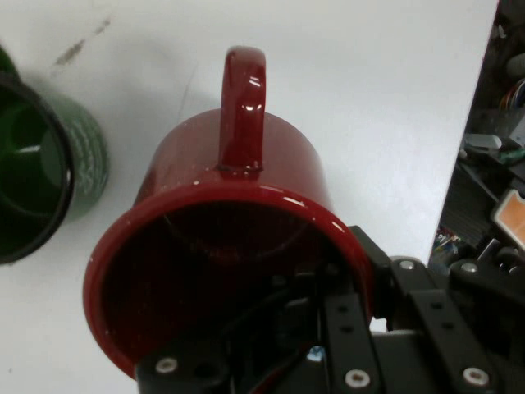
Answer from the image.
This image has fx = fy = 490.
the handle @ (244, 66) how wide
Tell me briefly.
About 1.2 cm.
What would a ruler say the handle @ (244, 66) is, lengthwise? Answer in a sentence.
I'd guess 3.6 cm.
Depth to the red mug @ (203, 246), please. Tell me briefly.
23.7 cm, roughly.
